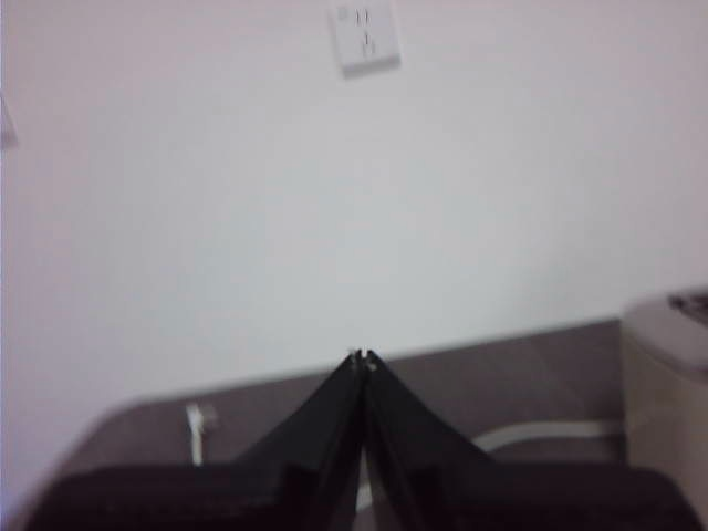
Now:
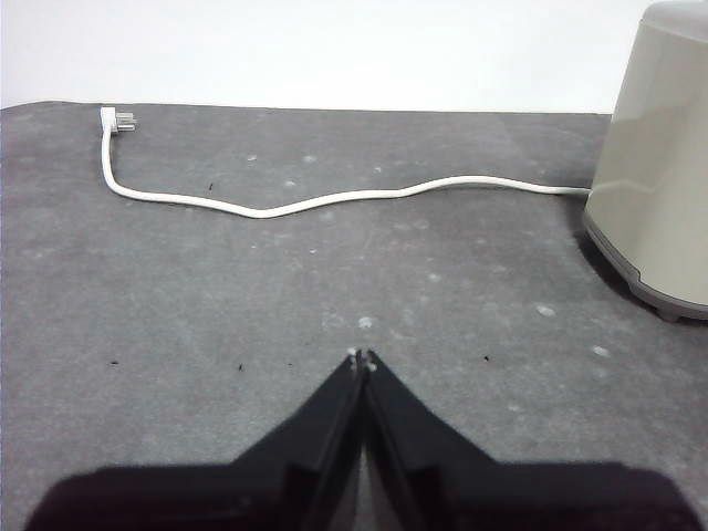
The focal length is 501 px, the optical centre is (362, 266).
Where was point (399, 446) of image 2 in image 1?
on the gripper
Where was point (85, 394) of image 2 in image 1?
out of view
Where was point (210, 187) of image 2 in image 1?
hidden
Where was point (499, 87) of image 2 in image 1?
[522, 313]
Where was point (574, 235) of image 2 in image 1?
hidden
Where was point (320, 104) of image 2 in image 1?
hidden
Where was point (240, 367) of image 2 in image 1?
out of view
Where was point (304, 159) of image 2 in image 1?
hidden
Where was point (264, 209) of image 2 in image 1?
hidden
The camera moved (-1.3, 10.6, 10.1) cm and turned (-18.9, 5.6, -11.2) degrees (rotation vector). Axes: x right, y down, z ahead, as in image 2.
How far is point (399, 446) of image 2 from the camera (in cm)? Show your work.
Same point in image 1: it moves with the camera, so can't triangulate
Depth ≈ 8.4 cm
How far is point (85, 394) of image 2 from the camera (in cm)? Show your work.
Same point in image 1: out of view, so can't triangulate
Depth ≈ 27.1 cm
